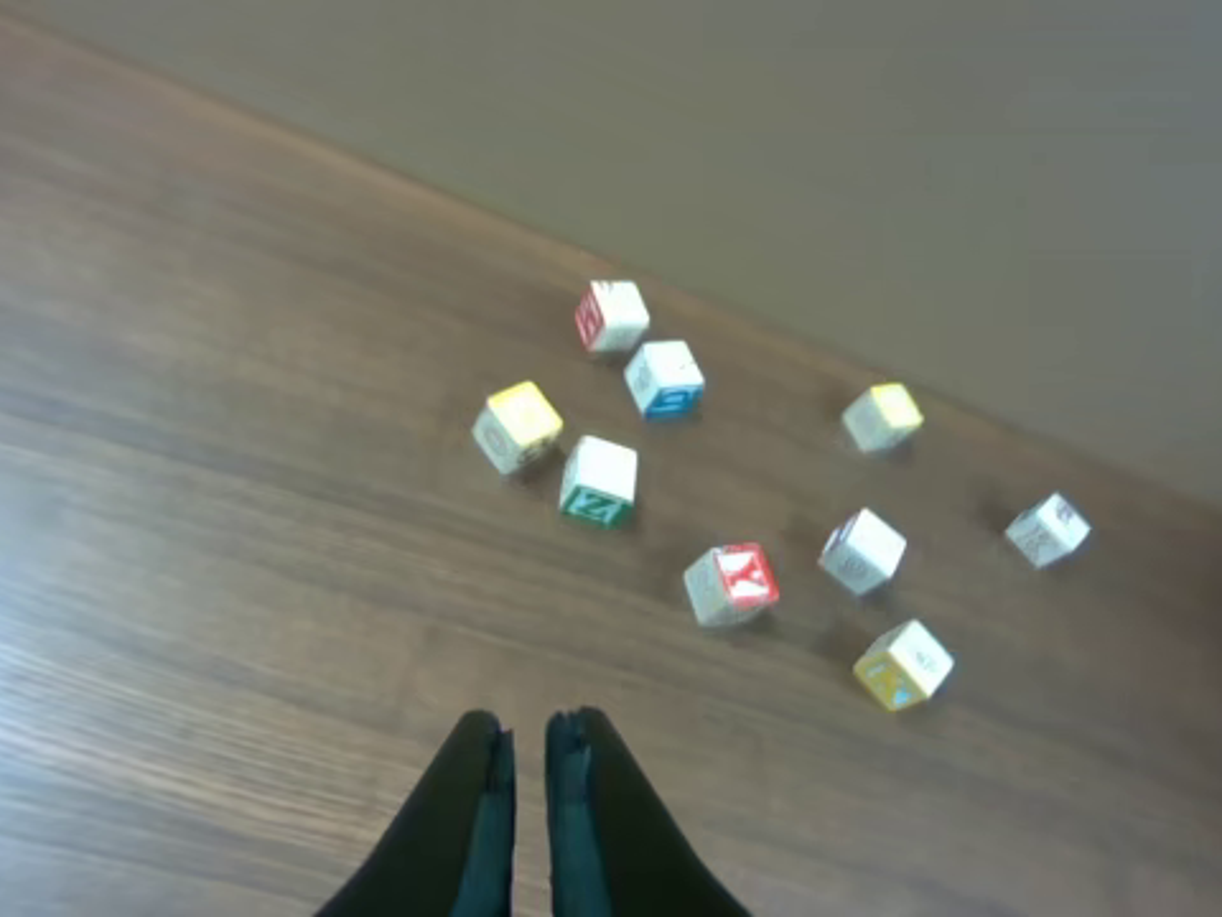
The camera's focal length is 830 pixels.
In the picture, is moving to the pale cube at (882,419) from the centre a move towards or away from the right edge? Towards
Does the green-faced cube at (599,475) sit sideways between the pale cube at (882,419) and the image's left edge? Yes
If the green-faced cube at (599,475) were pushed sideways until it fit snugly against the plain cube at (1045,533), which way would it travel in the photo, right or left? Right
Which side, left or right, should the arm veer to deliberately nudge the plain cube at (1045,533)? Right
